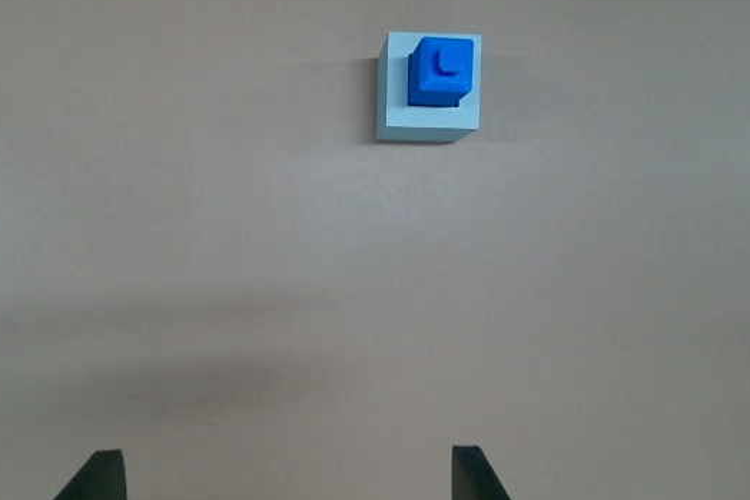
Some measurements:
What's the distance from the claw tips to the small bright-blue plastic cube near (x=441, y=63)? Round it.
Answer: 16 inches
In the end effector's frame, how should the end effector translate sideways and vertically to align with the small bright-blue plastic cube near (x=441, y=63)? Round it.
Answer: right 4 inches, up 7 inches
